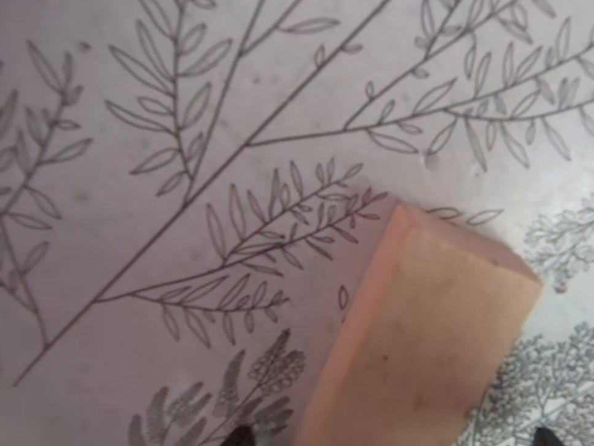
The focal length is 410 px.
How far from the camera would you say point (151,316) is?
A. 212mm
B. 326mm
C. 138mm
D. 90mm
D.
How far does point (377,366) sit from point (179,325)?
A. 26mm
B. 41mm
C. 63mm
B.
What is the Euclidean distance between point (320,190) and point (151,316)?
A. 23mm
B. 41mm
B.
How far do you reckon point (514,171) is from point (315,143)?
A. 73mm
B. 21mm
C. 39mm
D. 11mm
C.
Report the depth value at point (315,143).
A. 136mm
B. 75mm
B.
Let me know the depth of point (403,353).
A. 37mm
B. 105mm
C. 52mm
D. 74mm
D.
